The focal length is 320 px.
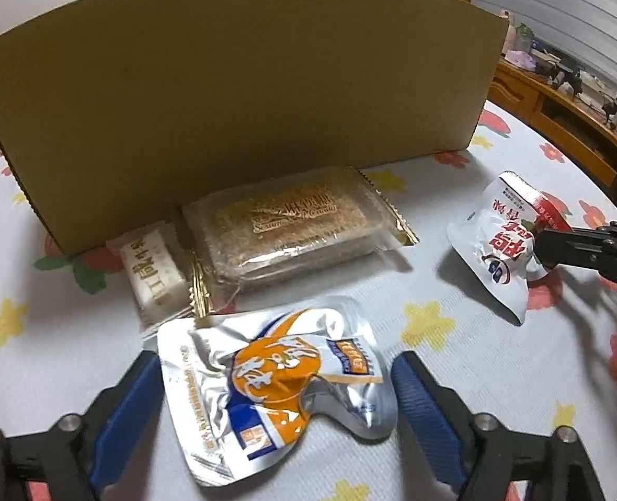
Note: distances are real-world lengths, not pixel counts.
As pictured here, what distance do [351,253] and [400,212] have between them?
0.053 m

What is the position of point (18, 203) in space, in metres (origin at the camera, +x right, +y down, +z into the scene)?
(-0.221, -0.041, 0.169)

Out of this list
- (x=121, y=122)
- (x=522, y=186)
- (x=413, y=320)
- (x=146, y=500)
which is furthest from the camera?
(x=522, y=186)

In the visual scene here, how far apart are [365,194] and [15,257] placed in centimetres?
21.0

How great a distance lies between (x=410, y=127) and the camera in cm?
19.4

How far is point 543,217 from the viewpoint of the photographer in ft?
0.472

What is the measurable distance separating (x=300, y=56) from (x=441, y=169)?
14.1 cm

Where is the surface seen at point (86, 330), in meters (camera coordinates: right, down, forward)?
(-0.099, 0.035, 0.116)

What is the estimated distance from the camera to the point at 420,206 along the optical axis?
0.187m

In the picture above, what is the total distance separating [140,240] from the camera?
133mm

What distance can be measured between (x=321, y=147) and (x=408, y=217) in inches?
2.47

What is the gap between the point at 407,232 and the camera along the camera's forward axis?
0.147 meters

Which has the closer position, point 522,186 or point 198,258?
point 198,258

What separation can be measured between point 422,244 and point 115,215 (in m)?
0.160

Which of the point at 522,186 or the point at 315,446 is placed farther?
the point at 522,186

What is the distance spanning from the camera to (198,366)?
10.2cm

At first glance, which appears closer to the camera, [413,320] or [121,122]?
[121,122]

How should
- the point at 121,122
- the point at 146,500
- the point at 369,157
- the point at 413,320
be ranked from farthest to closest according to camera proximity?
the point at 369,157, the point at 413,320, the point at 121,122, the point at 146,500

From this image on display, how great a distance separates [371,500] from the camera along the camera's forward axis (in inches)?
3.32

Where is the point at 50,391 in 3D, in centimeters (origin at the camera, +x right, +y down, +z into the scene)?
(-10.8, 5.9, 9.3)

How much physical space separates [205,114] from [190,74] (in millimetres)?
21

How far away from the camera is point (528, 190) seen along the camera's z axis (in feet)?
0.507

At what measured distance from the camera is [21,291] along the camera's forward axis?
0.403 ft
